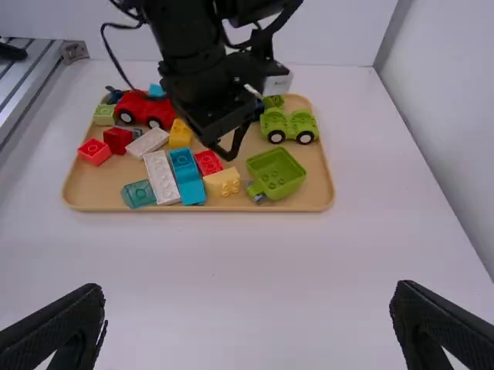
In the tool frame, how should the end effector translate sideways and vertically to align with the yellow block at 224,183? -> left 34 mm, down 98 mm
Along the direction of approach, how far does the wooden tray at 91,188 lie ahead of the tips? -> approximately 312 mm
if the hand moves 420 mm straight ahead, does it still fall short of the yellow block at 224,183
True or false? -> false
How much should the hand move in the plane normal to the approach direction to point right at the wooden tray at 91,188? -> left 224 mm, down 113 mm
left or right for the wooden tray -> left
